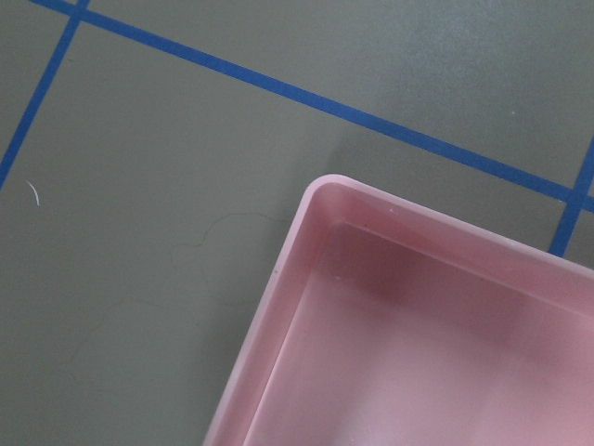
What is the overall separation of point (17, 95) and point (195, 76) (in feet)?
0.490

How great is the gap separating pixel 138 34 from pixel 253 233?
0.184 m

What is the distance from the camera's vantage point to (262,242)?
0.313m

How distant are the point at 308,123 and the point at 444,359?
0.190 metres

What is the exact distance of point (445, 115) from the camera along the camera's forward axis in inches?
12.07

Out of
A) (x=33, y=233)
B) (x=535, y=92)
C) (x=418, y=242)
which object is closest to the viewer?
(x=418, y=242)

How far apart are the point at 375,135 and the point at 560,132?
126mm

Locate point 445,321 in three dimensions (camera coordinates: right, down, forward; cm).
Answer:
(10.0, 6.8, 29.1)

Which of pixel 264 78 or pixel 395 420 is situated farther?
pixel 264 78

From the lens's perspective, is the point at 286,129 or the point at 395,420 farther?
the point at 286,129

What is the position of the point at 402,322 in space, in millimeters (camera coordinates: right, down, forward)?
(71, 69, 294)

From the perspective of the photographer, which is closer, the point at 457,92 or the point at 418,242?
the point at 418,242

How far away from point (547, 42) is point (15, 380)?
18.26 inches

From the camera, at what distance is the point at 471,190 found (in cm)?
30.0

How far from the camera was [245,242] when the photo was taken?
31.4 centimetres

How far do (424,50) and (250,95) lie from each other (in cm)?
13.2

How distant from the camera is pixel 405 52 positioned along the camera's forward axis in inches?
12.36

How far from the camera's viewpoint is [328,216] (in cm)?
27.8

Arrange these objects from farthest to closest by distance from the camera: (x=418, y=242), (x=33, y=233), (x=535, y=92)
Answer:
(x=33, y=233) > (x=535, y=92) > (x=418, y=242)

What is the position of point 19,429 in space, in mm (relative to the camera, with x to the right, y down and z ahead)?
(-209, 156, 321)

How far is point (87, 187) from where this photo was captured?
1.089ft

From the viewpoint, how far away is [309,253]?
268 mm

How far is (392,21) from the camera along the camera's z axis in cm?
31.7
